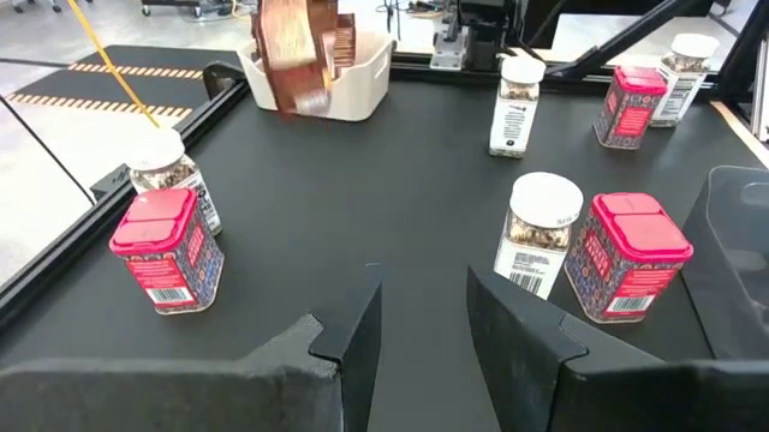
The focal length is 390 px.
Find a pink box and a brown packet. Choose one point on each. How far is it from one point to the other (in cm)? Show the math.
Pink box: at (631, 250), depth ~ 25.6 cm
Brown packet: at (294, 22), depth ~ 28.9 cm
Offset across the image ~ 28.5 cm
Depth offset = 28.9 - 25.6 = 3.3 cm
Total distance = sqrt(offset across the image**2 + depth offset**2) = sqrt(28.5**2 + 3.3**2) = 28.7 cm
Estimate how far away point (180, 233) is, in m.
0.27
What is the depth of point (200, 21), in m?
3.76
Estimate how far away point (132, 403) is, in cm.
3.5
